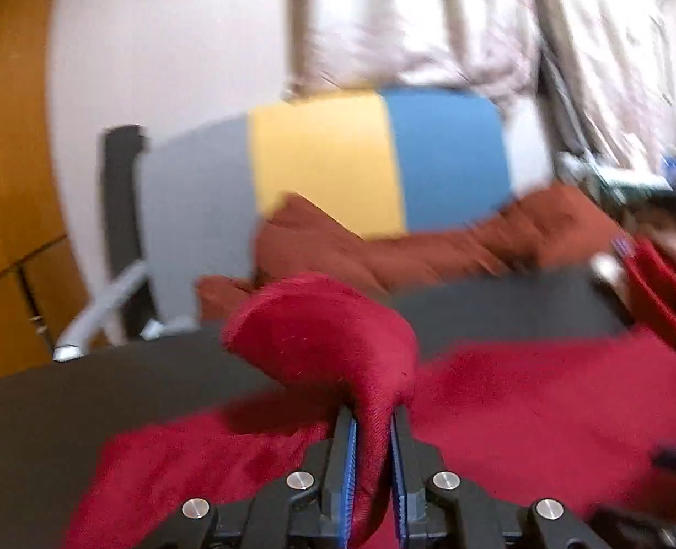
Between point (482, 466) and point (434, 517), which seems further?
point (482, 466)

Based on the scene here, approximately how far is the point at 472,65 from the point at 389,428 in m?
1.142

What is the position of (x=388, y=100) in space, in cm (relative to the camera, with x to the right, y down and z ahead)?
(13.3, -51.8, 89.8)

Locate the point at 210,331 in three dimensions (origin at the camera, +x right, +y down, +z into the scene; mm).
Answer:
(-164, 68, 408)

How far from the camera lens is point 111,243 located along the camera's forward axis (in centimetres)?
95.3

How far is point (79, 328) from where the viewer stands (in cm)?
55.3

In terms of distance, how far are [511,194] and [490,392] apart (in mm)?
904

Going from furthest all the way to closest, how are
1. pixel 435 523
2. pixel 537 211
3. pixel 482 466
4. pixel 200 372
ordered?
pixel 537 211, pixel 200 372, pixel 482 466, pixel 435 523

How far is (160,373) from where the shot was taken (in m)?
0.341

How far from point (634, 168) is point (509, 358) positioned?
1.375 metres

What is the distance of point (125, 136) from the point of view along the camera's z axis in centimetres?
91.0

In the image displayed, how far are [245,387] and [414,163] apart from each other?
2.598 ft

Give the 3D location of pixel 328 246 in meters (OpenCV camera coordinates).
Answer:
(-0.019, -0.055, 0.668)

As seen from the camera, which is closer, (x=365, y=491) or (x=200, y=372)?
(x=365, y=491)

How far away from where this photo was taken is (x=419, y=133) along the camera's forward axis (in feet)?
2.959

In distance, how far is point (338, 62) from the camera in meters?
0.916

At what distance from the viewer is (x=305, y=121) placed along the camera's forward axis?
88.2 cm

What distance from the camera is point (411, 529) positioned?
0.054m

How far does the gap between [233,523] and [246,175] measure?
912 millimetres

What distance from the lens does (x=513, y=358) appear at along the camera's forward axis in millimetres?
242

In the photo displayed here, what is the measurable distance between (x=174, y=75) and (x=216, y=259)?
73.2 centimetres

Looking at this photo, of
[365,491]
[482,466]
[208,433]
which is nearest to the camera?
[365,491]

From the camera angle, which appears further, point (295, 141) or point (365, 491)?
point (295, 141)
